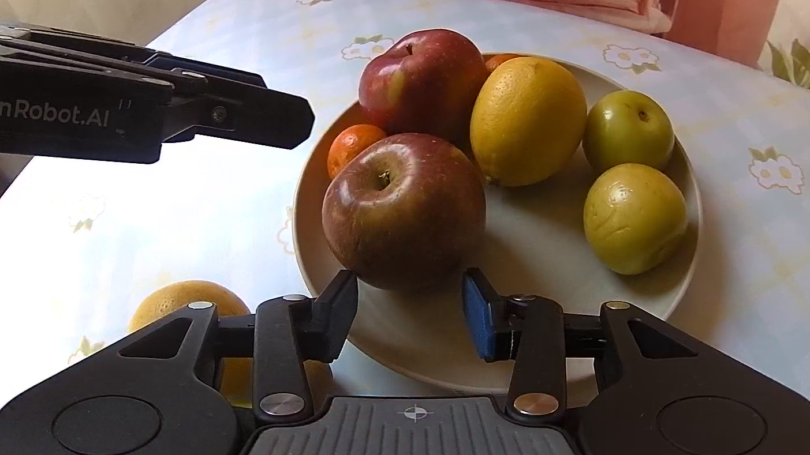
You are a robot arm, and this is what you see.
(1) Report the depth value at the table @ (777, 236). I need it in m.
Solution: Roughly 0.174 m from the viewpoint.
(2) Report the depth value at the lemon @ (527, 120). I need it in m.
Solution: Roughly 0.182 m from the viewpoint.
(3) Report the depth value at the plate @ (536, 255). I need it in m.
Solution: Roughly 0.194 m from the viewpoint.
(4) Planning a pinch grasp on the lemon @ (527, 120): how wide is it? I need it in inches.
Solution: Somewhere near 2.1 in.
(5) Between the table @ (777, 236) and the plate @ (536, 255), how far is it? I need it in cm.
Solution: I'd say 14.6 cm.
